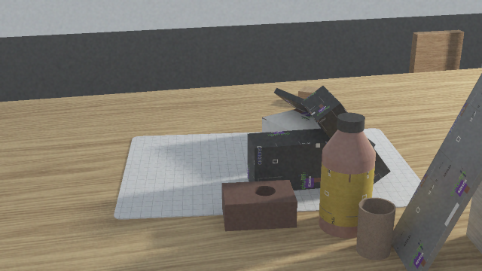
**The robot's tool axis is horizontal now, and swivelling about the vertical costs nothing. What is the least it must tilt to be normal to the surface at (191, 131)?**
about 88 deg

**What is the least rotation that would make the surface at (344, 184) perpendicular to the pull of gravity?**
about 90 deg

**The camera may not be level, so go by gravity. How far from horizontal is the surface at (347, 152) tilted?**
about 58 deg

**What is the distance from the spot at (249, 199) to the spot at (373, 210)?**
about 141 mm

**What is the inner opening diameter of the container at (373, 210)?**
about 35 mm

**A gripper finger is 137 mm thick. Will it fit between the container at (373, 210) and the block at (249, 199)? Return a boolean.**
false

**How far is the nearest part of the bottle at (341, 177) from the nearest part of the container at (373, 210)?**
about 11 mm

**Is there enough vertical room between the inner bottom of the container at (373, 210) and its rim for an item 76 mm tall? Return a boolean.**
false

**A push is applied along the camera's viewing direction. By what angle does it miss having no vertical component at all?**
about 22 deg

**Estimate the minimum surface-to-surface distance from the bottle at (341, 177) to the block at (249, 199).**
about 28 mm

